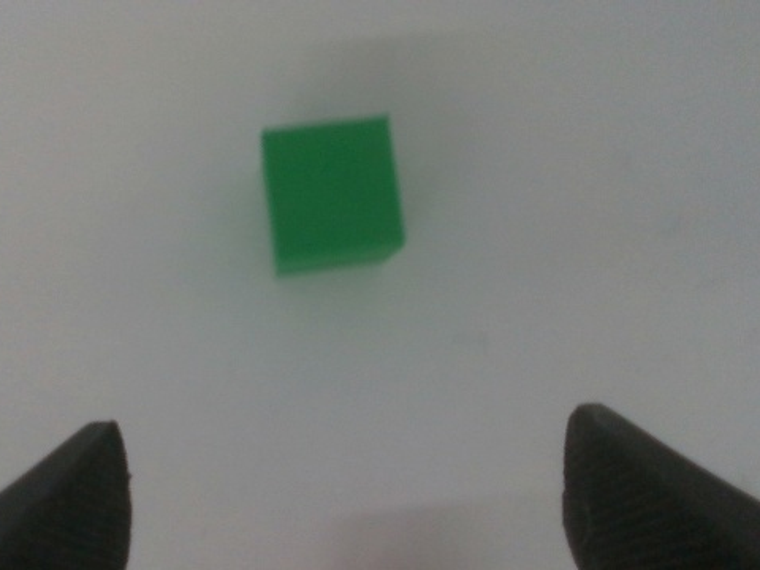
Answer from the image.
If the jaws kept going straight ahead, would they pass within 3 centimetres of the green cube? yes
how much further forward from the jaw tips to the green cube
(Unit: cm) 16 centimetres
